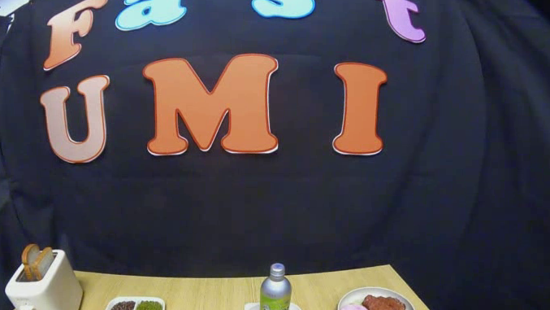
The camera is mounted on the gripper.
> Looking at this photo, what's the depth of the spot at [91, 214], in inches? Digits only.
28.0
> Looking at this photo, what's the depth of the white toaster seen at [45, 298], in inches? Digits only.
11.9
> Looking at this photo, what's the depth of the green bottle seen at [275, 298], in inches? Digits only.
16.5
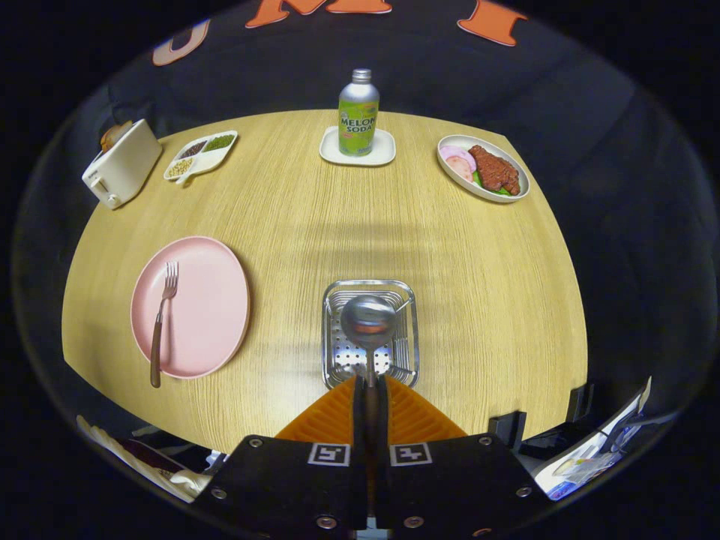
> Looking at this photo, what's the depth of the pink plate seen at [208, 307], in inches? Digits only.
10.4
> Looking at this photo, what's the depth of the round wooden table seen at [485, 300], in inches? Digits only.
11.4
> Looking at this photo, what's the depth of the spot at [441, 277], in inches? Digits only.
11.9
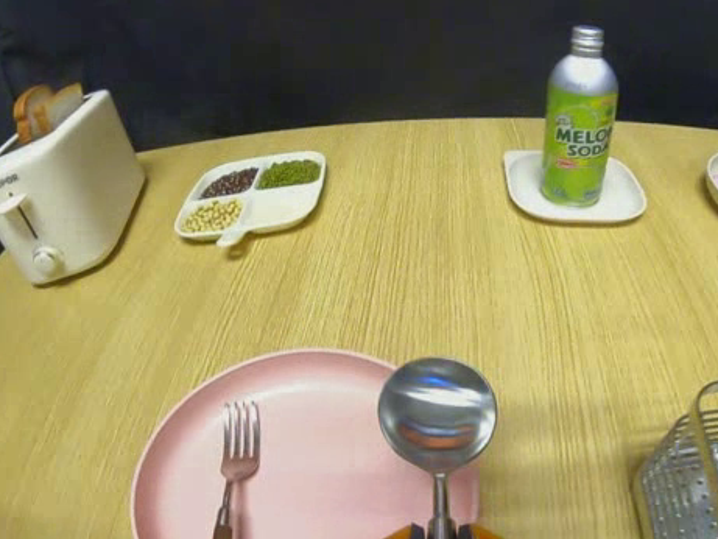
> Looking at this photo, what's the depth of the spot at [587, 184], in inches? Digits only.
17.0
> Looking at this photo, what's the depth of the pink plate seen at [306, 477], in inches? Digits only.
10.9
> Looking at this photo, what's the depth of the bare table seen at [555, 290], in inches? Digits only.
14.7
